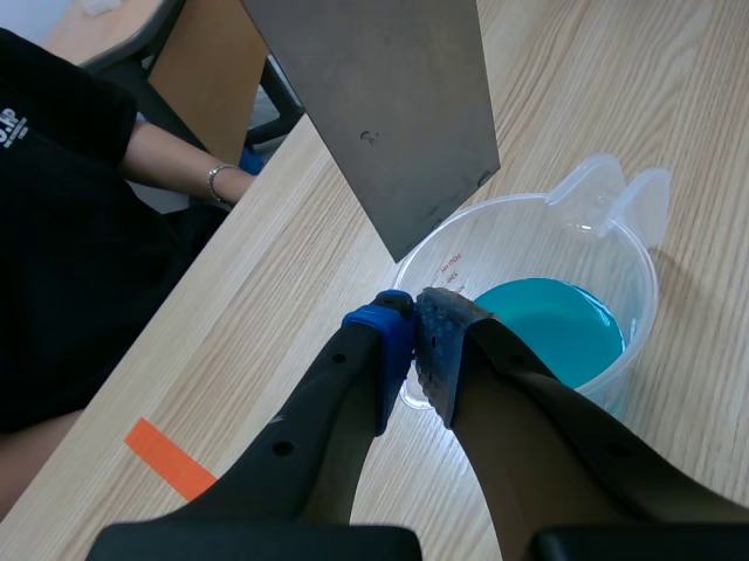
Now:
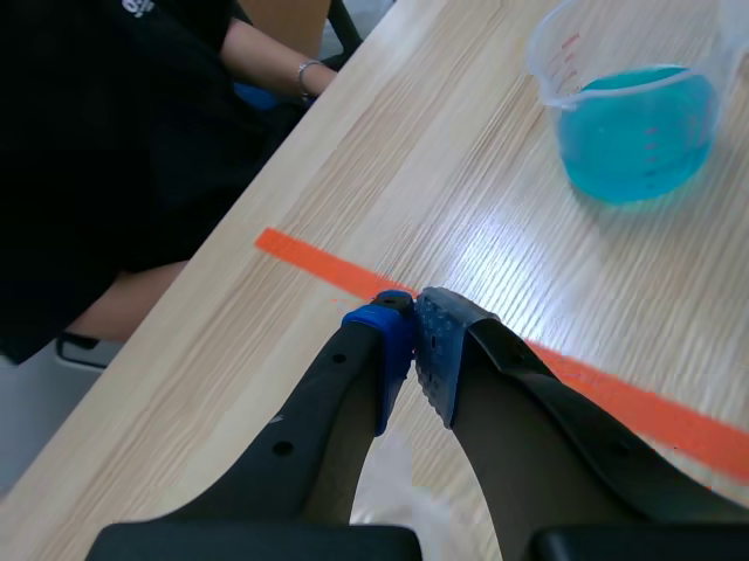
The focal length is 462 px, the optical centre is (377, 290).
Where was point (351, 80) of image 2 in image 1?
[244, 222]
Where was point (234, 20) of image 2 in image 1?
[140, 121]
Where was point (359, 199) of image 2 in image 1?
[242, 391]
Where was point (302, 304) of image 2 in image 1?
hidden
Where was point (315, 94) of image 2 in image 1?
[231, 198]
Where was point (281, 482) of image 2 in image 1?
on the gripper
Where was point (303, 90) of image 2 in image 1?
[216, 196]
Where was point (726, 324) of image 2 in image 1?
out of view
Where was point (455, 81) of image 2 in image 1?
[350, 239]
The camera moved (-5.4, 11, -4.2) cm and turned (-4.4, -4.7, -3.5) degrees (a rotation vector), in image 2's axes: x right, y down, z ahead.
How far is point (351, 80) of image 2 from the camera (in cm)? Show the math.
Same point in image 1: (244, 222)
Lens distortion: small
Corrected for the turn = (244, 222) rotated by (4.4, 4.7, 3.5) degrees = (288, 180)
Disparity in y = 180 - 80 = 100 px
Pixels from centre = 180 - 290 = -110 px
Depth = (focal length × move down - pixels from centre × move ahead) / disparity = (462 × 11 - (-110) × (-4.2)) / 100 = (5082 - 462) / 100 = 4620 / 100 = 46.2 cm
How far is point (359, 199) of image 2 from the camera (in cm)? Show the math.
Same point in image 1: (242, 391)
Lens distortion: small
Corrected for the turn = (242, 391) rotated by (4.4, 4.7, 3.5) degrees = (279, 346)
Disparity in y = 346 - 199 = 147 px
Pixels from centre = 346 - 290 = 56 px
Depth = (focal length × move down - pixels from centre × move ahead) / disparity = (462 × 11 - 56 × (-4.2)) / 147 = (5082 - (-235.2)) / 147 = 5317.2 / 147 = 36.2 cm
